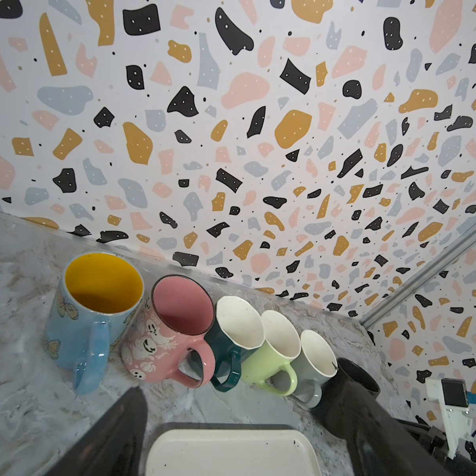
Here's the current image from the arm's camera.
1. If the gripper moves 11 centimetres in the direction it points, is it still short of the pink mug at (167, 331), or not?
Yes
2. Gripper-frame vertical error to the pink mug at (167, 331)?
Down 12.5 centimetres
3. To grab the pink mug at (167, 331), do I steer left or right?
Left
